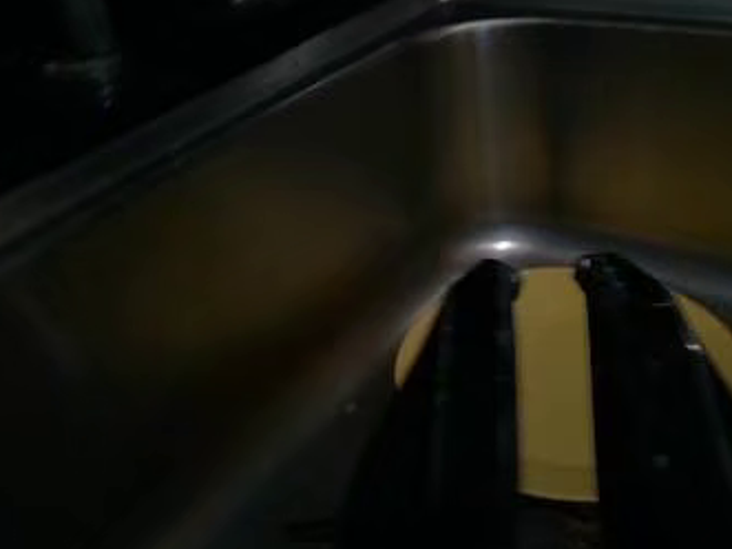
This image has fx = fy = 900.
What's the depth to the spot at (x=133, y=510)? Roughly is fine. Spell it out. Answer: Forty-six centimetres
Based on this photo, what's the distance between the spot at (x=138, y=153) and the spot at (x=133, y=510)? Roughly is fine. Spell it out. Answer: Seventeen centimetres
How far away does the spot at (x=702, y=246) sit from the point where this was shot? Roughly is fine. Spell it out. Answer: Fifty-eight centimetres
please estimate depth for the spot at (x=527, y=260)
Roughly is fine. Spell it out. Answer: Sixty-two centimetres
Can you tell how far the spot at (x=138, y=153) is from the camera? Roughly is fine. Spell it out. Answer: Forty-five centimetres
